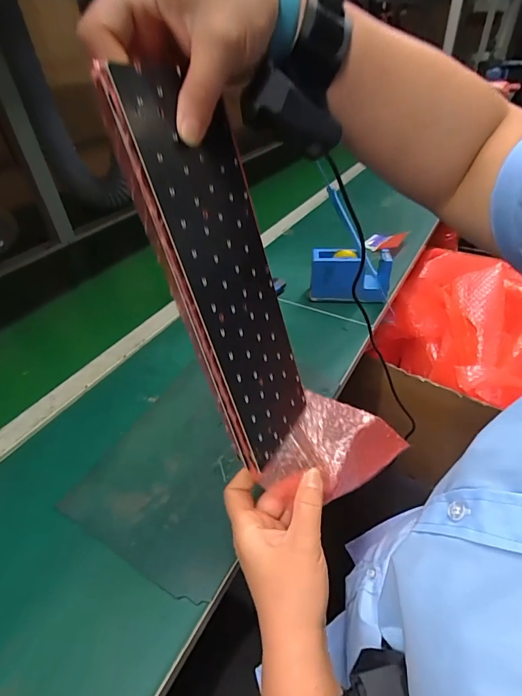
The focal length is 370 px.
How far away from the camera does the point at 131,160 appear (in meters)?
0.209

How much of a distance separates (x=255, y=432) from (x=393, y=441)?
150 mm

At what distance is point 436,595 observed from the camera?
19.5 cm

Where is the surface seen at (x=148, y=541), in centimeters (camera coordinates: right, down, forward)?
(-10.9, 18.7, 36.0)

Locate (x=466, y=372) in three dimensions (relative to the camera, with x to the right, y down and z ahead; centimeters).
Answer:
(38.5, 4.5, 69.6)

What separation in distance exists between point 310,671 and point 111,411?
356mm

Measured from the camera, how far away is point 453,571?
19.7 cm

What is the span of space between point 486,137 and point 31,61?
32.94 inches

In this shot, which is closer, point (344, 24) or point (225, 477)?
point (344, 24)

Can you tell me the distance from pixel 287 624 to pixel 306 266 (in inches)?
25.63

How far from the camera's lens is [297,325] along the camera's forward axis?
2.008 feet

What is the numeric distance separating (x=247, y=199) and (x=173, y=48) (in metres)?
0.100

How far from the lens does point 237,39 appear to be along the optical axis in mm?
209

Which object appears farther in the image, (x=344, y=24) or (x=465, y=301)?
(x=465, y=301)

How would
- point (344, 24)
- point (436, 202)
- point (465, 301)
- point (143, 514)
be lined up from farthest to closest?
point (465, 301) → point (143, 514) → point (436, 202) → point (344, 24)

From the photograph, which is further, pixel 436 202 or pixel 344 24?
pixel 436 202

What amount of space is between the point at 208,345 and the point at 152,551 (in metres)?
0.228

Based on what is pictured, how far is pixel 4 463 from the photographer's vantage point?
42.9 cm

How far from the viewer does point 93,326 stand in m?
0.880

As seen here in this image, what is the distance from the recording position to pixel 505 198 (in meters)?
0.283

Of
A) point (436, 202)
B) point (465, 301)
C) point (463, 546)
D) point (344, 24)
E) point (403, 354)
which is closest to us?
point (463, 546)

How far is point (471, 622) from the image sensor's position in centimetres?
17.4

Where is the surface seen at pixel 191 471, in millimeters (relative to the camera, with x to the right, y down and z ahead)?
(-78, 137, 414)
